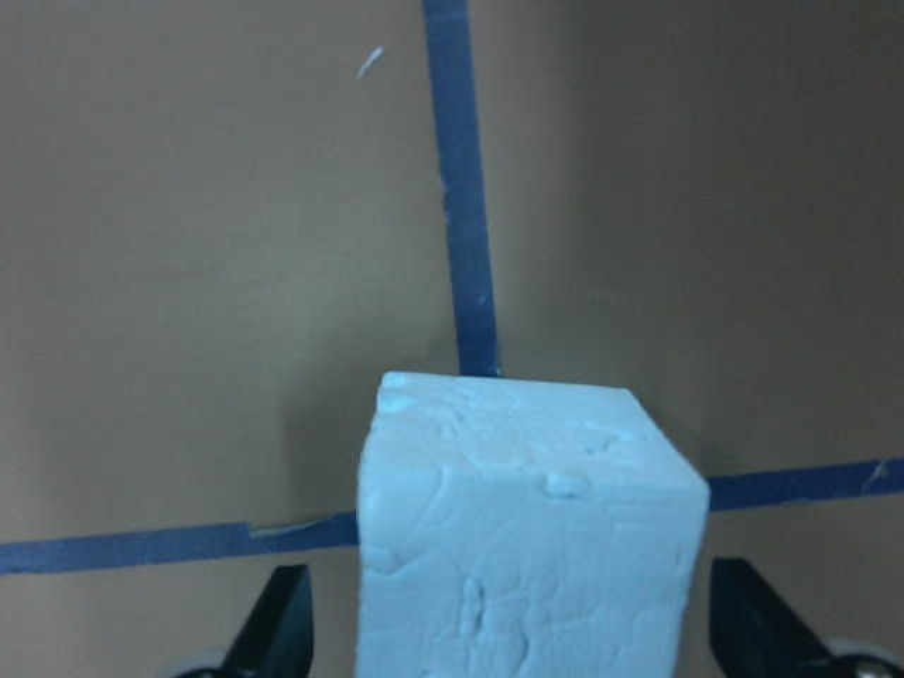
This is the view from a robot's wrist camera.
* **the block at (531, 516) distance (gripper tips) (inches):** 2.3
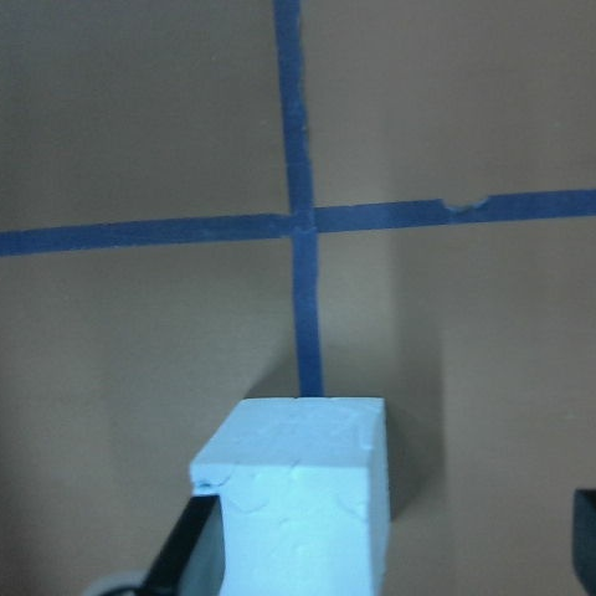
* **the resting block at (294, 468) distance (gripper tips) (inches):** 1.6
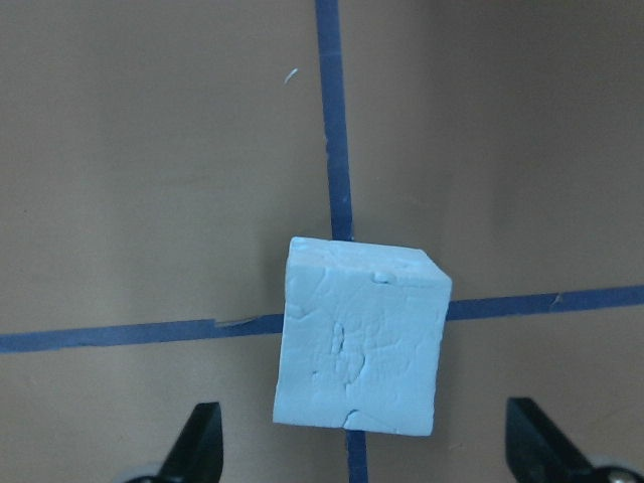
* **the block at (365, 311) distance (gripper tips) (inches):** 1.3
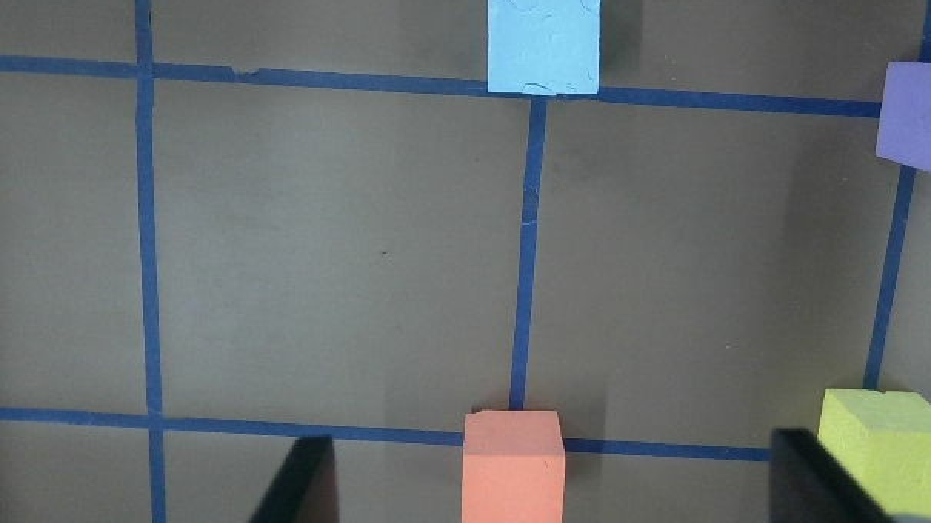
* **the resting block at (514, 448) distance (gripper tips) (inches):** 11.5
